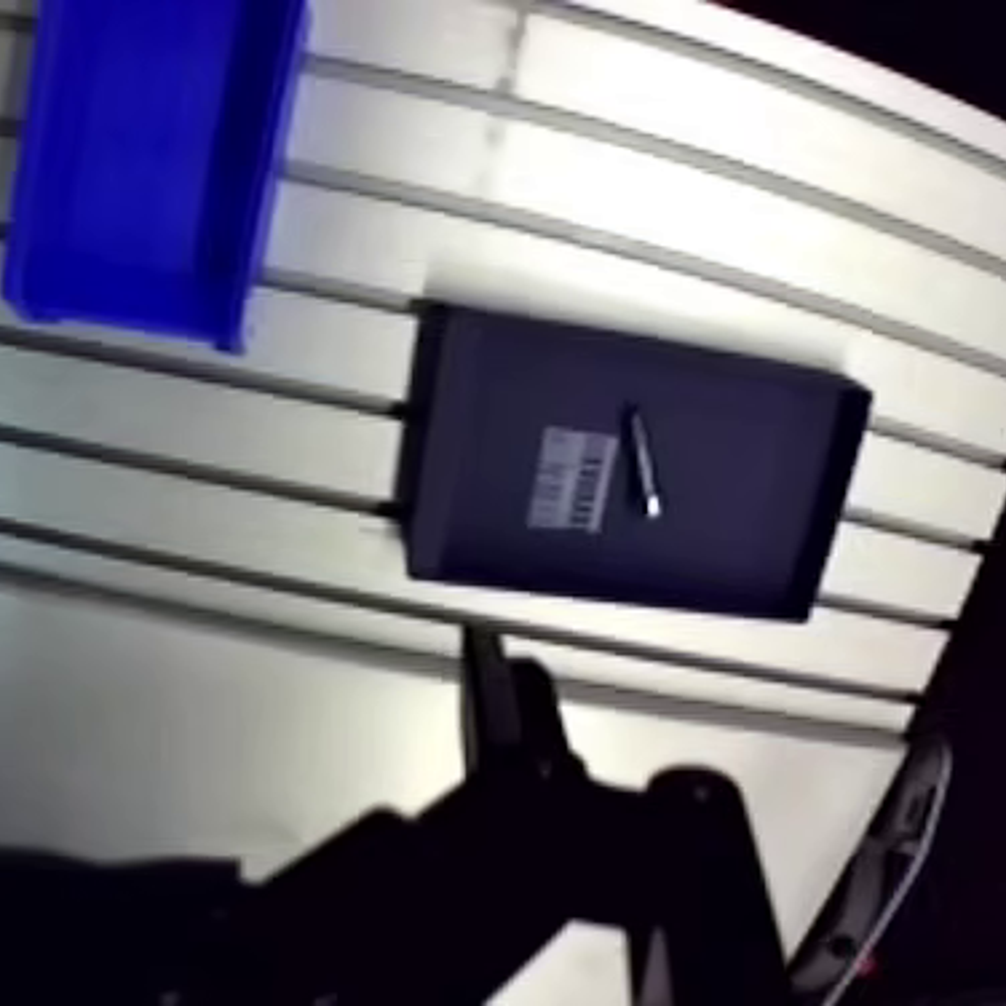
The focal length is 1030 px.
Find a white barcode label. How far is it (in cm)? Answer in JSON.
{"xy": [579, 453], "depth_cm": 48.4}
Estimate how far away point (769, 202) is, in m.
0.443
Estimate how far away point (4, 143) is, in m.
0.431
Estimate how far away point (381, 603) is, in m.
0.525
